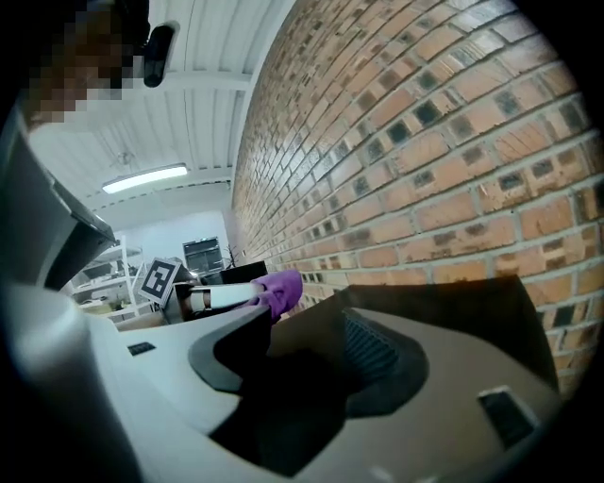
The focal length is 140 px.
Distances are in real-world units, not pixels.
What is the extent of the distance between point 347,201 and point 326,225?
12.6 cm

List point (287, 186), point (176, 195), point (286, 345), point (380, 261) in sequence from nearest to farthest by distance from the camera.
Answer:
point (286, 345)
point (380, 261)
point (287, 186)
point (176, 195)

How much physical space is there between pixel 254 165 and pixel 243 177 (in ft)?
1.422

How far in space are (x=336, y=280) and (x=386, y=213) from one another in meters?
0.297

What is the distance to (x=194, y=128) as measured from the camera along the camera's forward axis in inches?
48.32

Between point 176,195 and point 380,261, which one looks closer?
point 380,261

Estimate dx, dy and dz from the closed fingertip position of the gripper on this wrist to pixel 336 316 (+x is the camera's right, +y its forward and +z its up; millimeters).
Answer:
(72, 148, -101)

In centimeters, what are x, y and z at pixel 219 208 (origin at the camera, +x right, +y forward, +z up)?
(-169.0, 260.0, 58.5)

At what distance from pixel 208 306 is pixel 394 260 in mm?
373

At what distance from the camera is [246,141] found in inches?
43.09

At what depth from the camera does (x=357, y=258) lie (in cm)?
39.6

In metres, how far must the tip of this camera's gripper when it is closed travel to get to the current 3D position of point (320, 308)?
0.236

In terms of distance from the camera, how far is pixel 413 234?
0.253 m

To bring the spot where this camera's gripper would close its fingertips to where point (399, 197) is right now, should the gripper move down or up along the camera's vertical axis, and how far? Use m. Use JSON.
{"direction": "up", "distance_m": 0.139}

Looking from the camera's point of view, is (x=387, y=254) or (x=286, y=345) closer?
(x=286, y=345)

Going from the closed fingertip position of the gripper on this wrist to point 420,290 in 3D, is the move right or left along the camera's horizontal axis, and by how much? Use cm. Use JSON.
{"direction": "right", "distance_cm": 24.5}

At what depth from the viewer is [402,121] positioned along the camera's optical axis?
0.672 feet

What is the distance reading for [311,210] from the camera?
532 mm

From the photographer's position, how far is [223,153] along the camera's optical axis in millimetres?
1836

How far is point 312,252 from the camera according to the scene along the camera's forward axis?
1.919ft

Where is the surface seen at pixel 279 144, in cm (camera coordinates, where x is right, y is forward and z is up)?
(-11.6, 62.8, 46.3)

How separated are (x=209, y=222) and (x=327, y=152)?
12.063ft

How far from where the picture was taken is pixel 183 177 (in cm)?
188.1

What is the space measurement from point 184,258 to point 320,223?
3.791 metres

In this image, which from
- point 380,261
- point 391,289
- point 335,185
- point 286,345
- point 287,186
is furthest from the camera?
point 287,186

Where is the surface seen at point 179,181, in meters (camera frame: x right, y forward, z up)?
(-2.102, 1.878, 0.961)

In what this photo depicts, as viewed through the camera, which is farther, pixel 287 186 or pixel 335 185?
pixel 287 186
